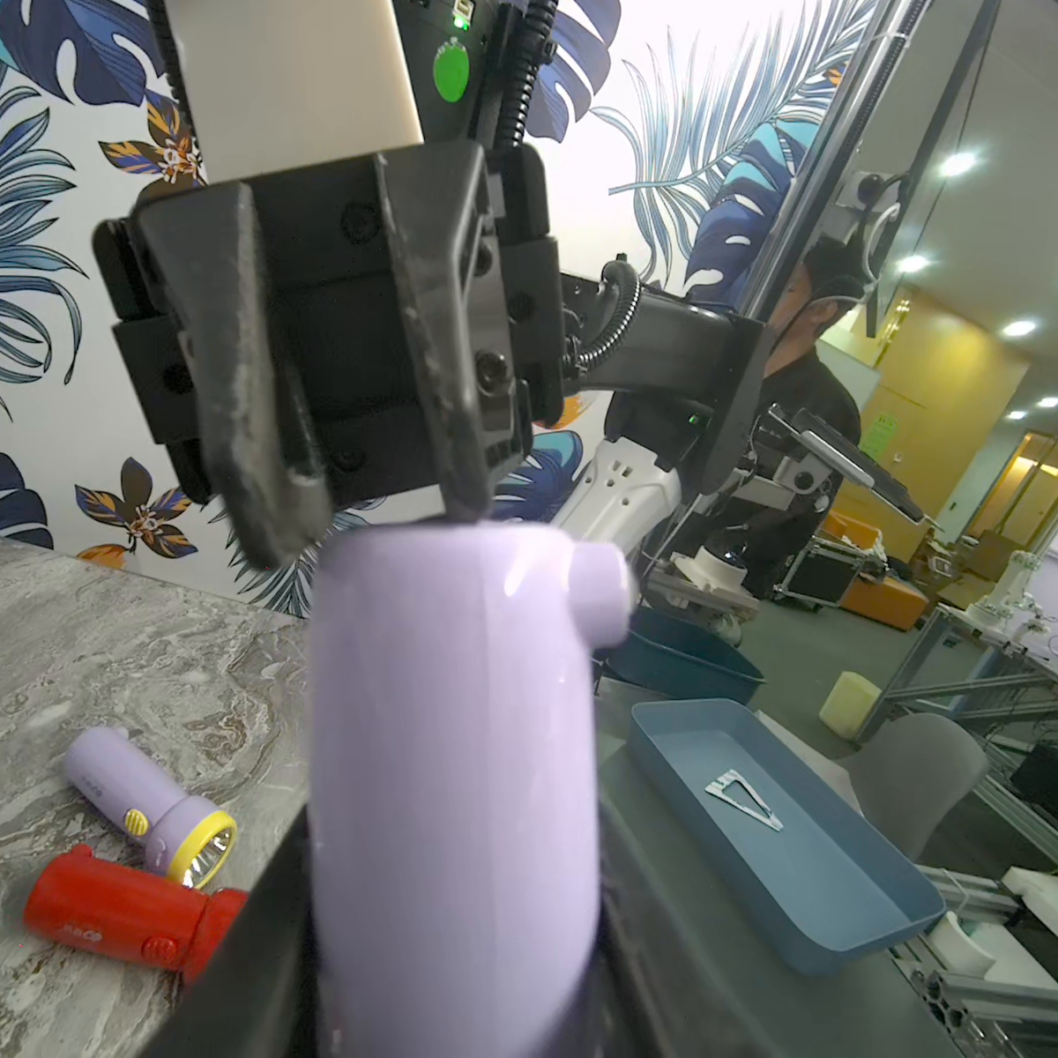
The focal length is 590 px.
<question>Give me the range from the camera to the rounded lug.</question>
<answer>around 7.9 centimetres</answer>
